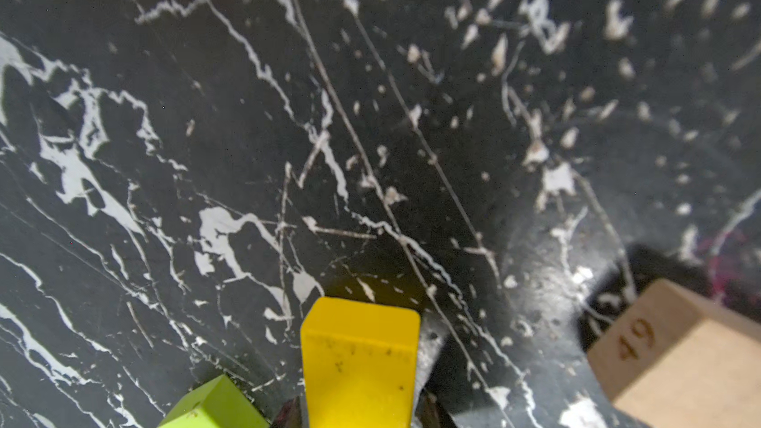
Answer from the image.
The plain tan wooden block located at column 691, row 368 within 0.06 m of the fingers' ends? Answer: nope
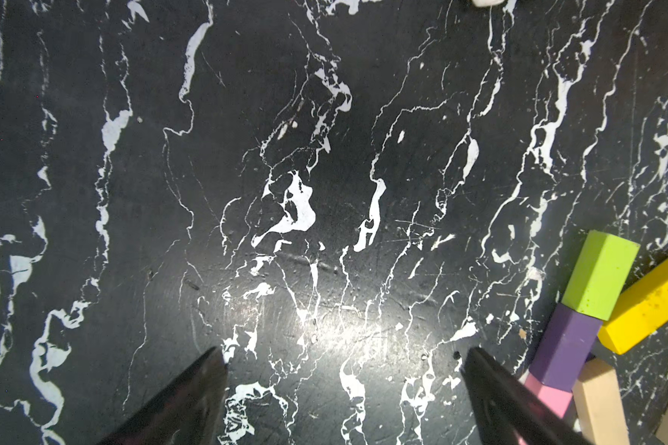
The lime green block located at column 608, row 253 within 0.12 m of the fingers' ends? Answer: nope
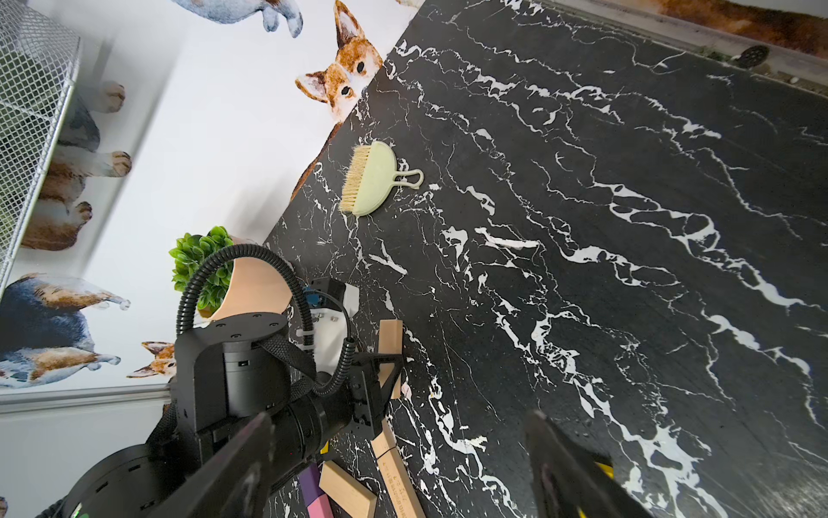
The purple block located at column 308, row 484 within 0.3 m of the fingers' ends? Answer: nope
